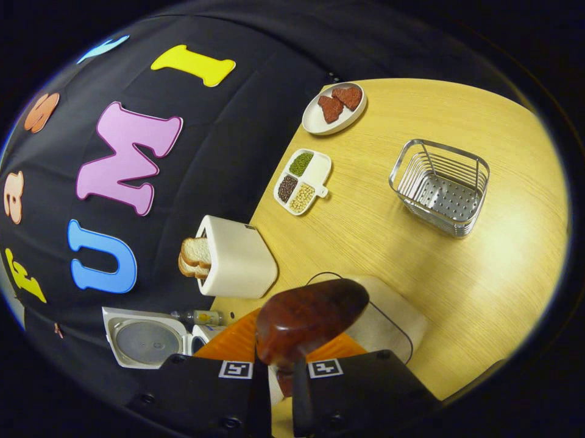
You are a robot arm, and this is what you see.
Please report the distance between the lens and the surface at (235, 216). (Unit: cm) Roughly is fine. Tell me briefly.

Depth: 67 cm.

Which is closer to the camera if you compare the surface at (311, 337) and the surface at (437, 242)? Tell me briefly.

The surface at (311, 337) is the nearer one.

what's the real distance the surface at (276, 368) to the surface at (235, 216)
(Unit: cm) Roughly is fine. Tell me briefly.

My estimate is 64 cm.

